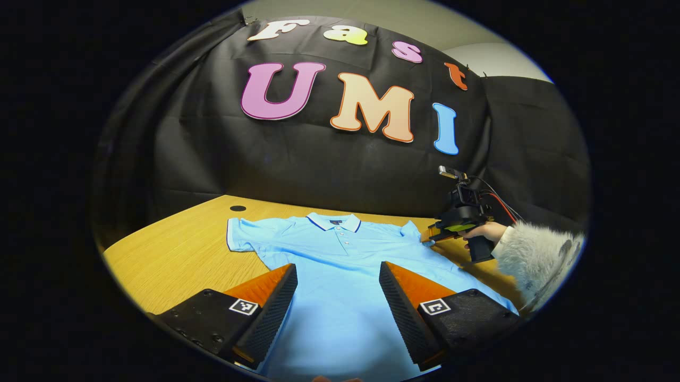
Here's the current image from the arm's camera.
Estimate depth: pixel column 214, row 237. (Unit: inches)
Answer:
11.2 in
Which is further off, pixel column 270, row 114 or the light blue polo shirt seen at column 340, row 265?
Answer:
Pixel column 270, row 114
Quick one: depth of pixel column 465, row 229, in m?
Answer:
0.267 m
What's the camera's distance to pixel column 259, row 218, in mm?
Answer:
436 mm
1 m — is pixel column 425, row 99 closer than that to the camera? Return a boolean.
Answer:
True
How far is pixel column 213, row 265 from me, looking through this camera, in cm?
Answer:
20.0 cm
